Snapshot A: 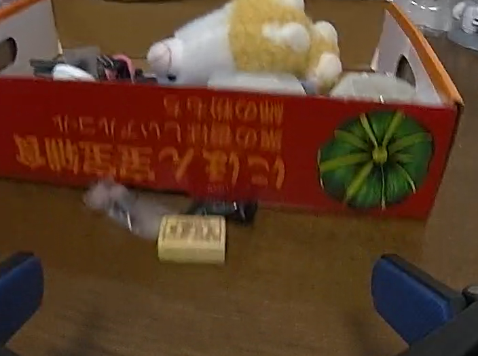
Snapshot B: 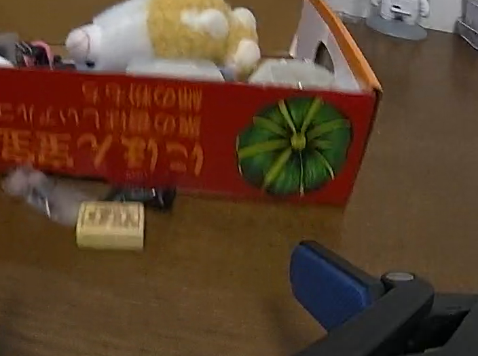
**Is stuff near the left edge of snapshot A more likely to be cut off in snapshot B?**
Yes.

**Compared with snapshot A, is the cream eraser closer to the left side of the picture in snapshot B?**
Yes.

